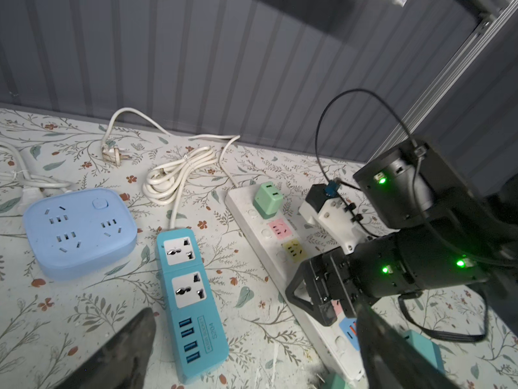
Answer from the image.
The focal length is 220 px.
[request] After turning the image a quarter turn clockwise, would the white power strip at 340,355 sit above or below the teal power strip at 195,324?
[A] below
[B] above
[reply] A
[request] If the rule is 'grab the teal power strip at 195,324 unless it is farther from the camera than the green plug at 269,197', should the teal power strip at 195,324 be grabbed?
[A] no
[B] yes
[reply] B
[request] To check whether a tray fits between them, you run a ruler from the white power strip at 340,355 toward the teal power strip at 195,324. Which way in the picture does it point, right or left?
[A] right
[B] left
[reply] B
